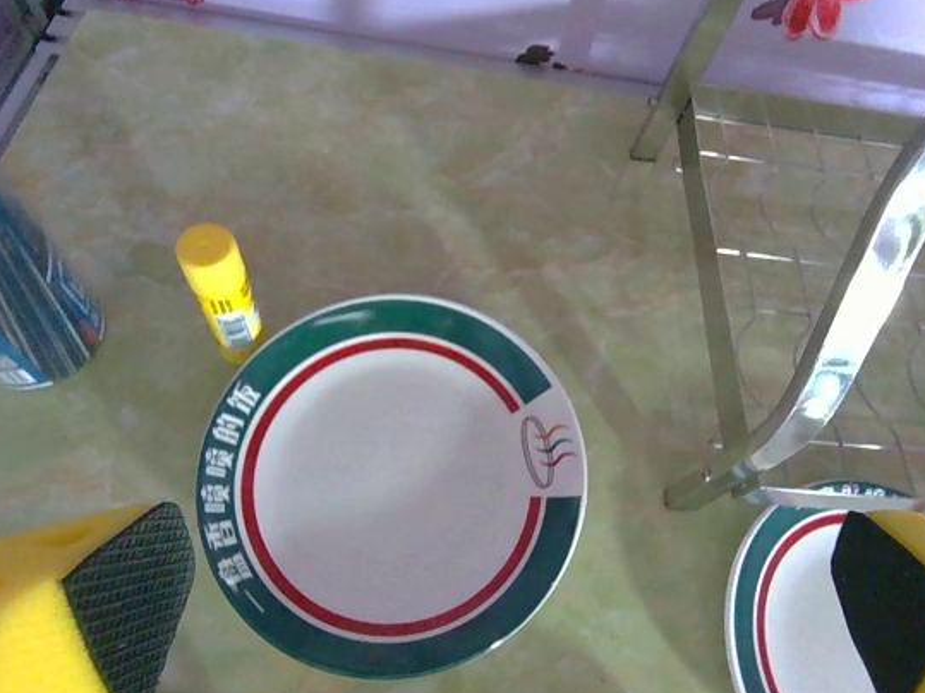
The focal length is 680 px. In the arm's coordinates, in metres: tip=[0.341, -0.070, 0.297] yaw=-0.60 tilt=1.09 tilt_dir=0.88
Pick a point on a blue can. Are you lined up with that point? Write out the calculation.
Blue can: pixel (9, 290)
Where the gripper would land if lowered straight down: (417, 648)
Error right in the image: about -0.200 m
Error up in the image: about 0.133 m
Image right, in the arm's axes = (cos(yaw), sin(yaw)) = (cos(-0.60), sin(-0.60)) = (0.825, -0.565)
Image up, in the arm's axes = (-sin(yaw), cos(yaw)) = (0.565, 0.825)
Move = error right * image right + error up * image up = -0.200 * (0.825, -0.565) + 0.133 * (0.565, 0.825) = (-0.090, 0.223) m
New position = tip + move = (0.341, -0.070) + (-0.090, 0.223) = (0.251, 0.153) m
Distance to move = sqrt((-0.090)^2 + 0.223^2) = 0.240 m
Lined up (within 0.02 m)? 0.240 >= 0.02, so no
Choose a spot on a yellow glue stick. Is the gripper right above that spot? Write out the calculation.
Yellow glue stick: pixel (220, 289)
Where the gripper would land if lowered straight down: (417, 648)
Error right in the image: about -0.108 m
Error up in the image: about 0.143 m
Image right, in the arm's axes = (cos(yaw), sin(yaw)) = (cos(-0.60), sin(-0.60)) = (0.825, -0.565)
Image up, in the arm's axes = (-sin(yaw), cos(yaw)) = (0.565, 0.825)
Move = error right * image right + error up * image up = -0.108 * (0.825, -0.565) + 0.143 * (0.565, 0.825) = (-0.008, 0.179) m
New position = tip + move = (0.341, -0.070) + (-0.008, 0.179) = (0.333, 0.109) m
Distance to move = sqrt((-0.008)^2 + 0.179^2) = 0.179 m
Lined up (within 0.02 m)? 0.179 >= 0.02, so no
